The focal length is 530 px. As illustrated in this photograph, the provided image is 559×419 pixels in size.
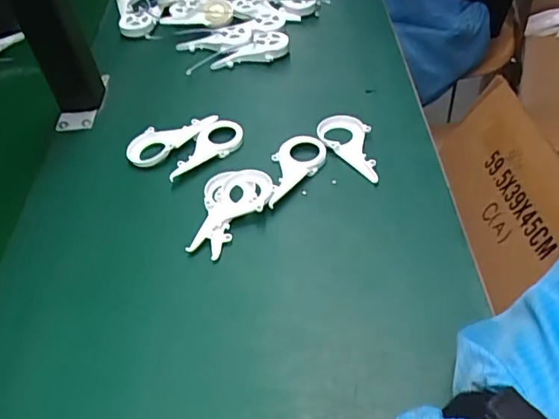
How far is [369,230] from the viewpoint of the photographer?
1.484ft

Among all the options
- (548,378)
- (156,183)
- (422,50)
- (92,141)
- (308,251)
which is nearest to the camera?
(548,378)

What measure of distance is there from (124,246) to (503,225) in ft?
1.685

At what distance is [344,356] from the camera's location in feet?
1.194

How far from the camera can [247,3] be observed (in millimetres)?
691

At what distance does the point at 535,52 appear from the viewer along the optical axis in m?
1.046

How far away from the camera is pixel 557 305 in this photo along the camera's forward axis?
299mm

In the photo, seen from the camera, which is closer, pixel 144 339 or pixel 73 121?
pixel 144 339

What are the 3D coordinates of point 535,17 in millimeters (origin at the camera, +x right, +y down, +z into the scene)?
(734, -551, 1513)

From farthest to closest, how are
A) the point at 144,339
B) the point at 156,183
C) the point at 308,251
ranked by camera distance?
the point at 156,183 → the point at 308,251 → the point at 144,339

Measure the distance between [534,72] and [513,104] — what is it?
381mm

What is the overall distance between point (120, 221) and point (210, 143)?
119mm

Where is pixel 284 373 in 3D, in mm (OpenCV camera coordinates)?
(4, 112, 358)

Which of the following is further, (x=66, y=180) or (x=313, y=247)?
(x=66, y=180)

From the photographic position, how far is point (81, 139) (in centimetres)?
55.2

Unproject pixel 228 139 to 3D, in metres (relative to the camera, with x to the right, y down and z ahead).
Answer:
(-0.051, -0.070, 0.526)

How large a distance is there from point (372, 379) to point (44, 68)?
17.64 inches

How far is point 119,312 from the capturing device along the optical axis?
40.7cm

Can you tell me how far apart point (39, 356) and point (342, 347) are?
22.3cm

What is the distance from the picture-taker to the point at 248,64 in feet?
1.991

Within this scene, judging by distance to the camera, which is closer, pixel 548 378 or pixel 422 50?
pixel 548 378

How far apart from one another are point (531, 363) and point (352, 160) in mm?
257

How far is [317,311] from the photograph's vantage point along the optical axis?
1.284ft
